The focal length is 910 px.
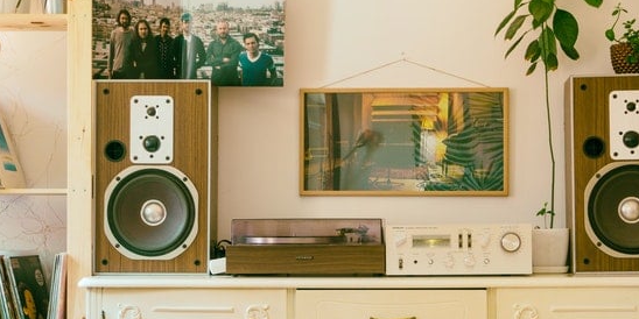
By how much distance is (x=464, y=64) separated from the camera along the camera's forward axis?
2827 mm

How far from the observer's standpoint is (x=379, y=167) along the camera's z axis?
2827 millimetres

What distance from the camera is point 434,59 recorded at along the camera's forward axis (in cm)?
283

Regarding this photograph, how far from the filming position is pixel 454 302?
238cm

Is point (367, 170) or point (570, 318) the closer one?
point (570, 318)

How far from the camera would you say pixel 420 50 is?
2.83 meters

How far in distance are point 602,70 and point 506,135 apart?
1.18 ft

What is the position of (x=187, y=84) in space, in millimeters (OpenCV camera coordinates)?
(-368, -209, 2522)

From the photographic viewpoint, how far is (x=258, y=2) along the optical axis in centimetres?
274

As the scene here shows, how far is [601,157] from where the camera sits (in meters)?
2.49

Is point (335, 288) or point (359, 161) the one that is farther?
point (359, 161)

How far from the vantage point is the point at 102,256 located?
8.23ft

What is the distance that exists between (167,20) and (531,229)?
4.01 ft

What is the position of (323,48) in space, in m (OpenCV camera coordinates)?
(0.01, -0.35, 2.85)

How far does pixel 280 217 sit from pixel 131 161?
55 centimetres

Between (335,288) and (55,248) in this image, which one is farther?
(55,248)

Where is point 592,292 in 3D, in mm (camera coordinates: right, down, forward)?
(720, 351, 2385)

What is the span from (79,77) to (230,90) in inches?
19.8

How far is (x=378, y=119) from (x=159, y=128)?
71cm

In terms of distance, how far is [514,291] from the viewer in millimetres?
2385

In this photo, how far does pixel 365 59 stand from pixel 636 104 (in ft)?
2.72
